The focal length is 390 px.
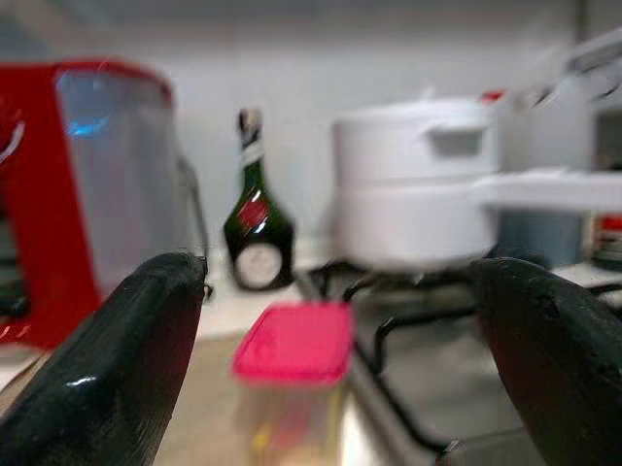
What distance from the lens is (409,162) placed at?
1.255ft

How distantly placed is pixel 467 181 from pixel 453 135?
0.155 ft

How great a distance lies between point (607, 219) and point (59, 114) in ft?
2.002

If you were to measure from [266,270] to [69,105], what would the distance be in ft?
0.915

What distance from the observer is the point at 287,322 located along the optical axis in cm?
25.8

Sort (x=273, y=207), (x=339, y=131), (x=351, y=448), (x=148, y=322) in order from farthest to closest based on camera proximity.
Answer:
(x=273, y=207) > (x=339, y=131) > (x=351, y=448) > (x=148, y=322)

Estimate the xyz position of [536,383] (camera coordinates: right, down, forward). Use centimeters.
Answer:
(4.3, 3.0, 7.3)

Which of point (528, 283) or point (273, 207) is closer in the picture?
point (528, 283)

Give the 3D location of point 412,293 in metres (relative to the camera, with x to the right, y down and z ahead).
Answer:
(0.117, 0.073, 0.432)

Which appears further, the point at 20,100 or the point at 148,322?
the point at 20,100

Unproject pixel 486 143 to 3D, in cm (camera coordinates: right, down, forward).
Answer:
(17.6, -8.3, 38.1)

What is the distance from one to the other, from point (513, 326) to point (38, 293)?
41.6cm

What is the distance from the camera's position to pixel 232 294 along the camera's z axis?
51.9cm

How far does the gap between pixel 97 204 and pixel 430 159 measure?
1.044ft

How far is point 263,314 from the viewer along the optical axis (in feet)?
0.889

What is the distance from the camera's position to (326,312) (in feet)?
0.879

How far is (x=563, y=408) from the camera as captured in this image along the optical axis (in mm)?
66

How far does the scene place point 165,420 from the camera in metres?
0.076

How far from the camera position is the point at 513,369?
3.21 inches

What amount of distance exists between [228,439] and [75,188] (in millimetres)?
261

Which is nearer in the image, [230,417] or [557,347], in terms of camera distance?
[557,347]

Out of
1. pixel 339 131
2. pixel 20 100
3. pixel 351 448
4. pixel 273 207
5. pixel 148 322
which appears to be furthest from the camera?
pixel 273 207

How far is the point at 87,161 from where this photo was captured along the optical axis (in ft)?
1.177
